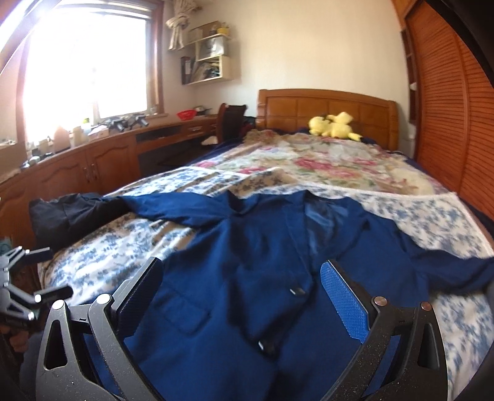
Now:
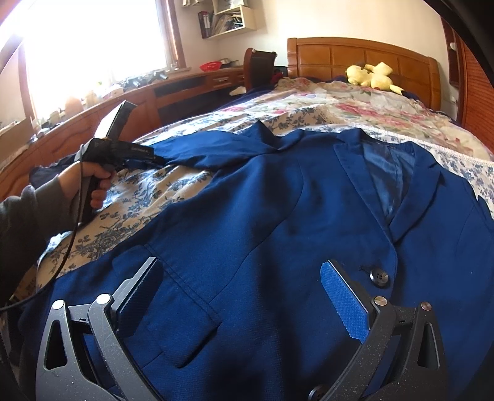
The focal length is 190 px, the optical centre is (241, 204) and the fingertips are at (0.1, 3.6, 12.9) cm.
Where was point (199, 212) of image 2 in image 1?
[190, 258]
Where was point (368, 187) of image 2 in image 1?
[302, 239]
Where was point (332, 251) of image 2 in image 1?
[271, 279]
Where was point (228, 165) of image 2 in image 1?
[206, 225]
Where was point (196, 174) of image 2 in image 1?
[182, 229]
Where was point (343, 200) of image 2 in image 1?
[282, 248]
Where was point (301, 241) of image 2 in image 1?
[254, 274]
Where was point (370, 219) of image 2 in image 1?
[298, 260]
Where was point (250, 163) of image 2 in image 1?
[221, 225]
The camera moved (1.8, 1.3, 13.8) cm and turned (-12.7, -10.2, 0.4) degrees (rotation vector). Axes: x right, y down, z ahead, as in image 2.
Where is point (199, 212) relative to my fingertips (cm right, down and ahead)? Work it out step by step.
In image 1: (190, 258)
Lens distortion: too large to triangulate
Estimated depth ≈ 20.8 cm
Right of the camera = (x − centre x) × depth ÷ focal length = (199 − 241) × 20.8 ÷ 190 = -4.6 cm
Down from the camera = (y − centre y) × depth ÷ focal length = (212 − 204) × 20.8 ÷ 190 = 0.9 cm
From the fingertips = (right, down, depth) − fingertips = (-4.6, 0.9, 20.8) − (0.1, 3.6, 12.9) = (-4.7, -2.7, 7.9) cm
Between the fingers? no
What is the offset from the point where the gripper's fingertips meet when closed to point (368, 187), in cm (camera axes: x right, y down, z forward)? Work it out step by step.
In image 1: (302, 239)
Lens distortion: too large to triangulate
Estimated depth ≈ 22.3 cm
Right of the camera ≈ 17.7 cm
Down from the camera ≈ -2.4 cm
From the fingertips = (right, down, depth) − fingertips = (17.7, -2.4, 22.3) − (0.1, 3.6, 12.9) = (17.6, -6.0, 9.4) cm
Between the fingers? no
